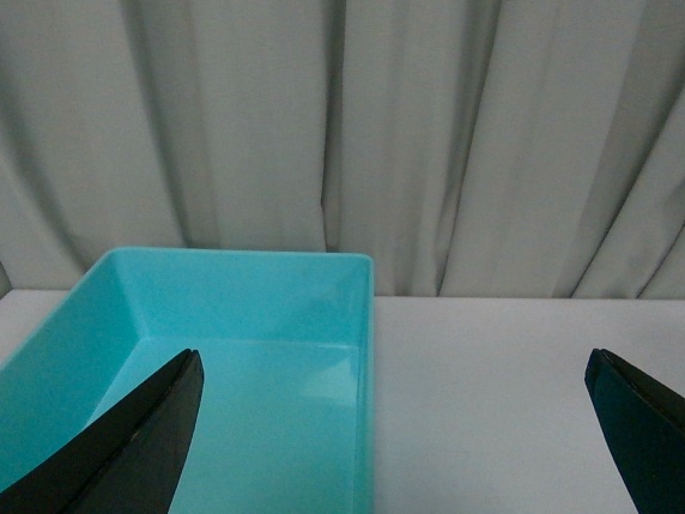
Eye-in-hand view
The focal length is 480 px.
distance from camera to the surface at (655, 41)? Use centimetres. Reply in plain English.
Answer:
The estimated depth of the surface at (655, 41) from the camera is 39.4 cm.
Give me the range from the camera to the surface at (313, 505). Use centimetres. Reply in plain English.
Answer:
The distance from the camera to the surface at (313, 505) is 34.1 cm.
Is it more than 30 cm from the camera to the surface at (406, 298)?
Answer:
Yes.
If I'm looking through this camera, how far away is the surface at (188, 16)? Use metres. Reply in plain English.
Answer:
The depth of the surface at (188, 16) is 0.389 m.
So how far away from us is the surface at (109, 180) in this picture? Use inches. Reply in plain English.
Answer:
In this image, the depth of the surface at (109, 180) is roughly 18.1 in.
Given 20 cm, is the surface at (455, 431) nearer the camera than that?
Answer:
No.
